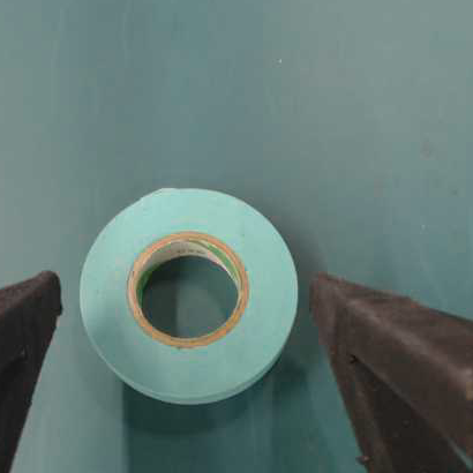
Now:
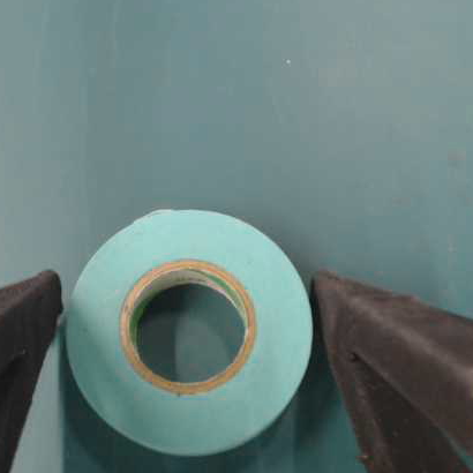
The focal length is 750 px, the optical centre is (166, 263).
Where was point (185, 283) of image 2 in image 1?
[185, 254]
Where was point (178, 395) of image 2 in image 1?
[178, 348]
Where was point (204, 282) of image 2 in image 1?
[203, 253]
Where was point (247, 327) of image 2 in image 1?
[240, 291]
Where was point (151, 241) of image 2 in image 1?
[157, 215]
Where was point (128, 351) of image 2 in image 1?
[134, 310]
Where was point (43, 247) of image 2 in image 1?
[59, 221]
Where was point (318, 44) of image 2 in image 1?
[309, 46]
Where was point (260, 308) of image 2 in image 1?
[252, 274]
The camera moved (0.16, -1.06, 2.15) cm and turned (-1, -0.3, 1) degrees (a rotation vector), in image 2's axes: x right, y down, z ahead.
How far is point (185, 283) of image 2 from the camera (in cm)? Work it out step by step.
Same point in image 1: (185, 254)
Lens distortion: small
With the camera's turn undone = (185, 254) rotated by (1, 0.3, -1) degrees = (189, 241)
Disparity in y = 241 − 283 = -42 px
Pixels from centre = 241 − 263 = -22 px
Depth = (focal length × move down − pixels from centre × move ahead) / disparity = (750 × (-1.06) − (-22) × 2.15) / (-42) = (-795 − (-47.3)) / (-42) = -747.7 / (-42) = 17.8 cm
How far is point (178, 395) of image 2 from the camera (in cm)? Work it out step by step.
Same point in image 1: (178, 348)
Lens distortion: small
With the camera's turn undone = (178, 348) rotated by (1, 0.3, -1) degrees = (183, 335)
Disparity in y = 335 − 395 = -60 px
Pixels from centre = 335 − 263 = 72 px
Depth = (focal length × move down − pixels from centre × move ahead) / disparity = (750 × (-1.06) − 72 × 2.15) / (-60) = (-795 − 154.8) / (-60) = -949.8 / (-60) = 15.8 cm
